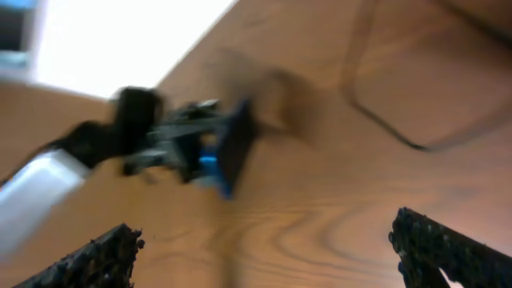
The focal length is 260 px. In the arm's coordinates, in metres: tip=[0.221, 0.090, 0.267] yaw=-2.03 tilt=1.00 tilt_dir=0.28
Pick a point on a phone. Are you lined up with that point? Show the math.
Phone: at (228, 152)
Going straight down, the gripper lands at: (437, 217)
Error right in the image ≈ -0.174 m
Error up in the image ≈ 0.076 m
Image right, in the arm's axes = (cos(yaw), sin(yaw)) = (cos(-2.03), sin(-2.03)) = (-0.443, -0.896)
Image up, in the arm's axes = (-sin(yaw), cos(yaw)) = (0.896, -0.443)
Move = error right × image right + error up × image up = -0.174 × (-0.443, -0.896) + 0.076 × (0.896, -0.443) = (0.145, 0.122) m
Goal = tip + move = (0.221, 0.090) + (0.145, 0.122) = (0.366, 0.212) m
Length of the move = √(0.145² + 0.122²) = 0.189 m
Lined up (within 0.02 m)? 0.189 ≥ 0.02, so no
